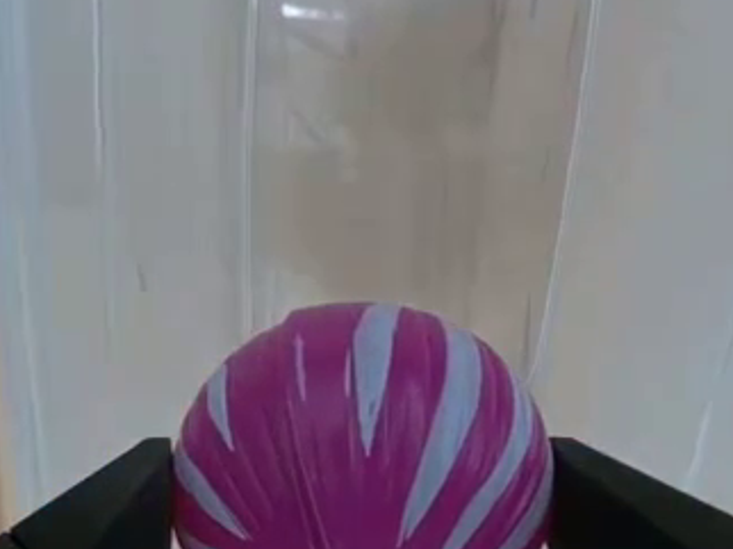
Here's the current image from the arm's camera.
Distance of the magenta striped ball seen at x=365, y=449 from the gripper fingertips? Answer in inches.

Approx. 0.9 inches.

